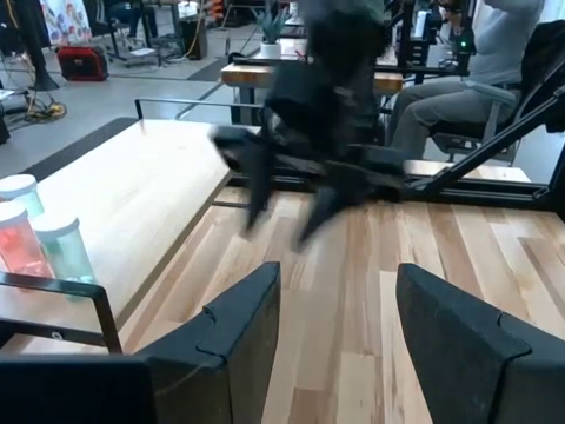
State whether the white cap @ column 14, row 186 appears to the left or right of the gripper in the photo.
left
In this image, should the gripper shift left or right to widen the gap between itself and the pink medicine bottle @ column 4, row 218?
right
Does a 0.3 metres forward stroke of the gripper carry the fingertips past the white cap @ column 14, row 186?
Yes
